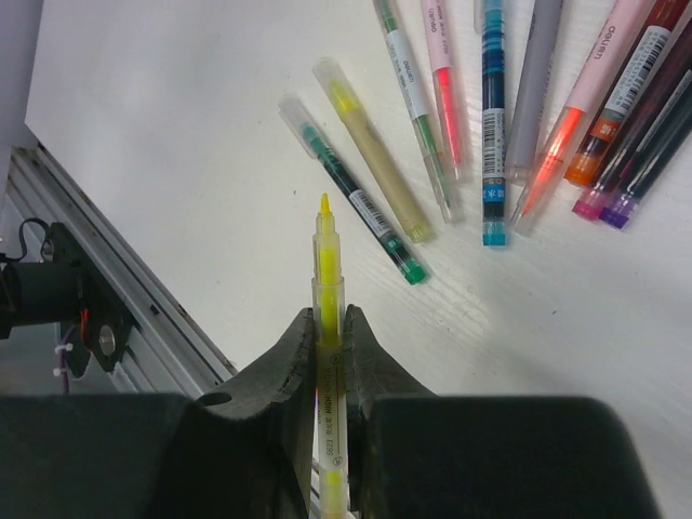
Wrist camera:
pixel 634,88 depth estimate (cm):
15
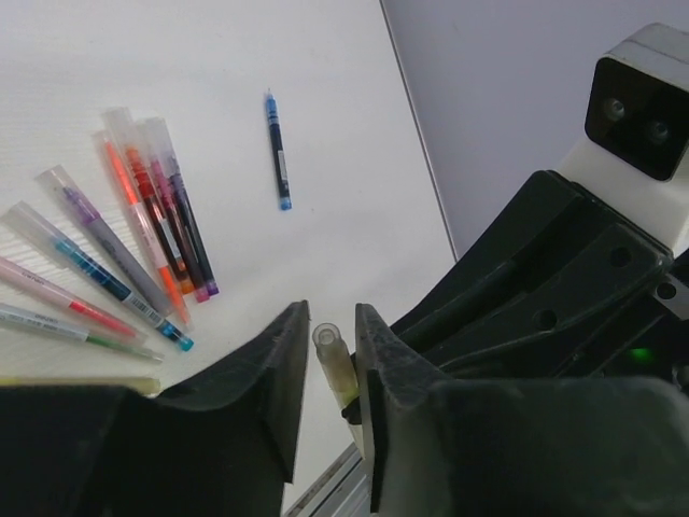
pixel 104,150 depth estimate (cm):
29
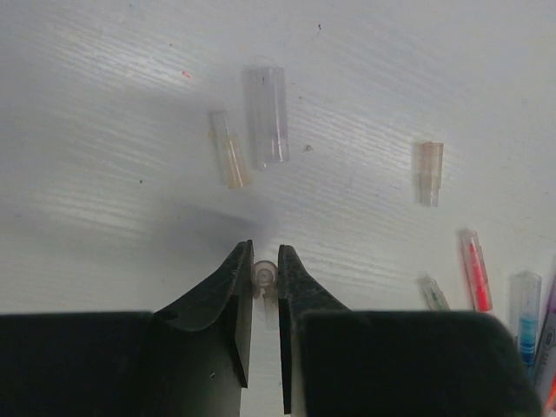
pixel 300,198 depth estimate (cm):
17
